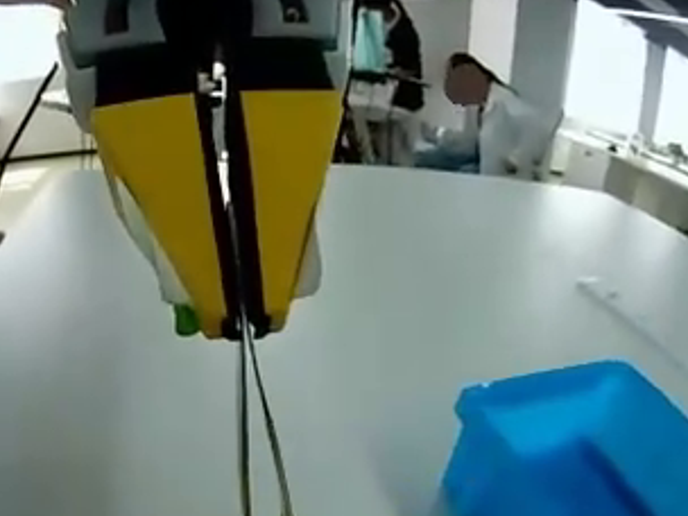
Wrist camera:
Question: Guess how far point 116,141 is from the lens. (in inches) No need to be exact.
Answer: 3 in

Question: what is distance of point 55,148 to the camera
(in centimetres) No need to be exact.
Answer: 347 cm

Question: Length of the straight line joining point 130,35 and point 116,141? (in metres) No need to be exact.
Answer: 0.04 m

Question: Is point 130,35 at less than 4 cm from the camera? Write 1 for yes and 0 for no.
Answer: 0

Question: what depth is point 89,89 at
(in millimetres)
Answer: 91 mm

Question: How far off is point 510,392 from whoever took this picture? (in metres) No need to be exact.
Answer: 0.19 m

